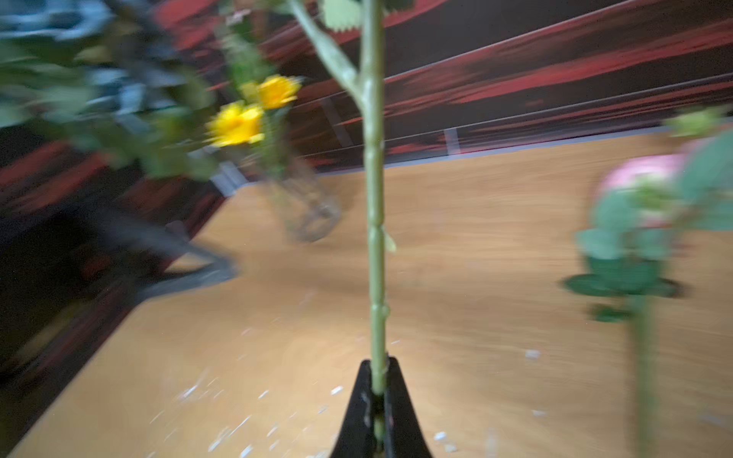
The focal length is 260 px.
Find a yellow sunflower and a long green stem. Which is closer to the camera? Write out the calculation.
Yellow sunflower: at (235, 128), depth: about 34.5 cm
Long green stem: at (640, 304), depth: about 23.5 cm
Comparison: 23.5 < 34.5
Answer: long green stem
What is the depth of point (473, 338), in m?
0.27
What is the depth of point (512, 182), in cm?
39.2
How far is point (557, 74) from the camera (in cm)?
37.1
